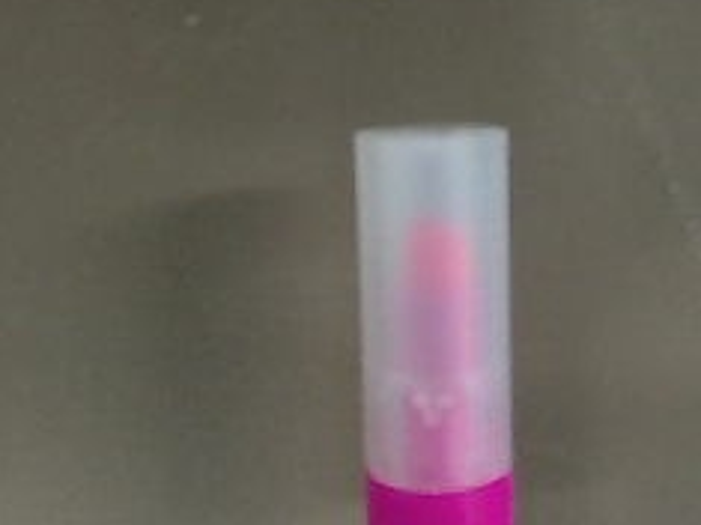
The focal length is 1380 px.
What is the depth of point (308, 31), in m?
0.163
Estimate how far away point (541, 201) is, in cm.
16.8
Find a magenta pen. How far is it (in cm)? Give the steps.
Pixel: (431, 186)
Edge pixels: (369, 519), (512, 516)
Span in pixels = sqrt((512 - 369)**2 + (519 - 516)**2) = 143 px
True span ~ 1.5 cm
Distance = focal length * true span / span in pixels = 1380 * 1.5 / 143 = 14.5 cm
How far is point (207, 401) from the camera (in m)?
0.170
